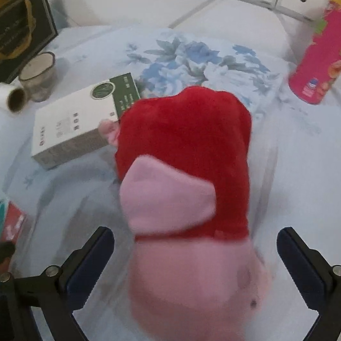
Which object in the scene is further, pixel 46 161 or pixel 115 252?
pixel 46 161

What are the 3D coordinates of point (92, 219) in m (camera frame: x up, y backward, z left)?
(-0.049, -0.187, 0.080)

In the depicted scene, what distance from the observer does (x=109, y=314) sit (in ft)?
0.483

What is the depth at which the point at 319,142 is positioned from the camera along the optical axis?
215 mm

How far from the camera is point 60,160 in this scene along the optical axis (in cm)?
21.1

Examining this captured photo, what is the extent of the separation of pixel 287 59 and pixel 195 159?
0.359 m

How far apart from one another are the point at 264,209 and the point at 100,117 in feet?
0.647

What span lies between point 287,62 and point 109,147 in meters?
0.347

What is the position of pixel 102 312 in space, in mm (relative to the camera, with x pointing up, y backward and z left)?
(-136, -148, 72)

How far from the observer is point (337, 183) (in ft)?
0.617

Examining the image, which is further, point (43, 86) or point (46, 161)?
point (43, 86)

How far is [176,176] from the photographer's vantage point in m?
0.114

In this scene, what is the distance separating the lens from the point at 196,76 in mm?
267

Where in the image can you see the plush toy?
(190, 192)

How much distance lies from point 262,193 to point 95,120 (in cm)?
19.2

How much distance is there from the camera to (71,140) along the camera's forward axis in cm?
19.4

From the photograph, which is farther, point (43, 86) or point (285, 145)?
point (43, 86)

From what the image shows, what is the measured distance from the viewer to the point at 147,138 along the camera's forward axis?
122 mm
